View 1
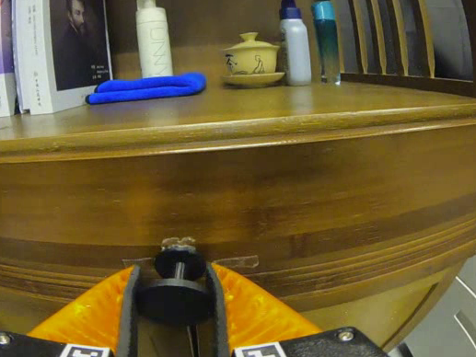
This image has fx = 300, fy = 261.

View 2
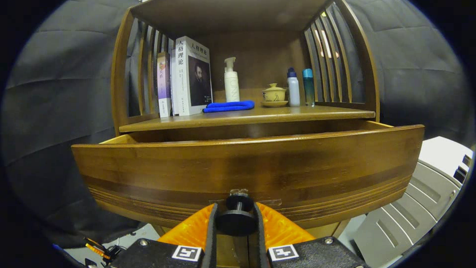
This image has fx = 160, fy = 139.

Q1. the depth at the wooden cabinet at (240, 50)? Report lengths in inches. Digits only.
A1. 21.3

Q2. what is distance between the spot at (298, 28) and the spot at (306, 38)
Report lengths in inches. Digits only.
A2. 2.2

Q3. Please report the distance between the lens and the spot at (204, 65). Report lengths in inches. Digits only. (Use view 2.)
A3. 18.7

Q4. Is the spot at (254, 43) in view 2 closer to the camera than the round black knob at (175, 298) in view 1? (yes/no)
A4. no

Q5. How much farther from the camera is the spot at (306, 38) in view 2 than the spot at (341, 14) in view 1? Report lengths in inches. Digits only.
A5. 2.9

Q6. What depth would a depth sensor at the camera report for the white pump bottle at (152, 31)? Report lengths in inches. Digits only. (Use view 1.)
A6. 12.9

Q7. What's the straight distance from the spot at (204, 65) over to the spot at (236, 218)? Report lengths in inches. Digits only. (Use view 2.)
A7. 19.8

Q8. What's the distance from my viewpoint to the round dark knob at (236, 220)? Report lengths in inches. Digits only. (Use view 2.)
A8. 4.4

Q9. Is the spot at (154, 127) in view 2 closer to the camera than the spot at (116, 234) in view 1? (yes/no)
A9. no

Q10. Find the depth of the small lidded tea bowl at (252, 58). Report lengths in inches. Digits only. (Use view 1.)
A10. 13.4

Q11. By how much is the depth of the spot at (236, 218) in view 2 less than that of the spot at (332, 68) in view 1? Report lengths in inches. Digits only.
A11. 10.9

